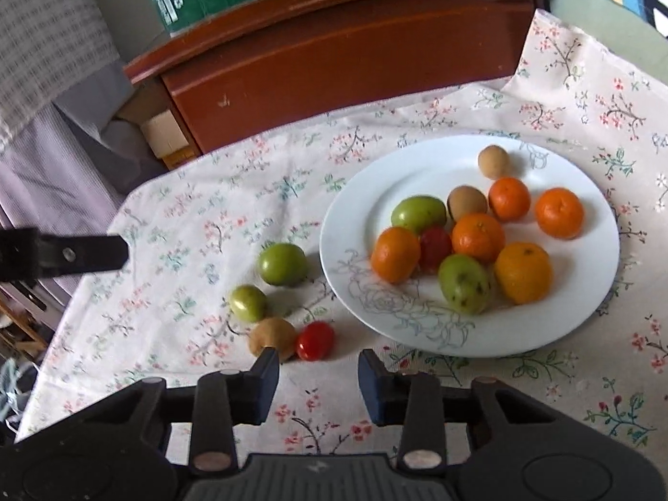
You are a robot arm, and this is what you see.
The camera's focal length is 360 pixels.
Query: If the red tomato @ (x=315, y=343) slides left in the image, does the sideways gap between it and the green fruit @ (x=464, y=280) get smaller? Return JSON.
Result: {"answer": "no"}
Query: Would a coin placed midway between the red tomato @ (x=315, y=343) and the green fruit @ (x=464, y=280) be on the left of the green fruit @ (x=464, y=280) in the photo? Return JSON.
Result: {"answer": "yes"}
